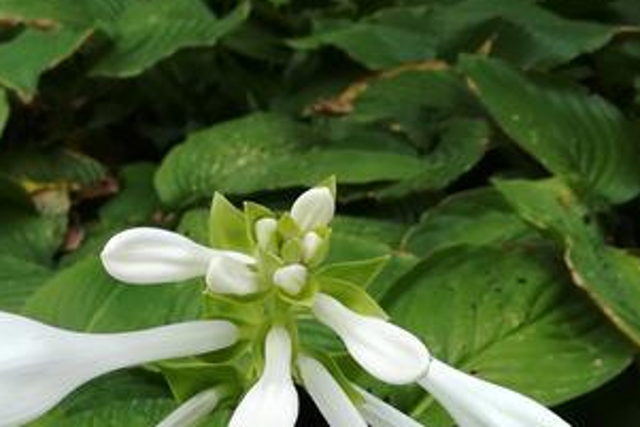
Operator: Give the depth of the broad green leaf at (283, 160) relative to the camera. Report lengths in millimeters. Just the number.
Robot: 761
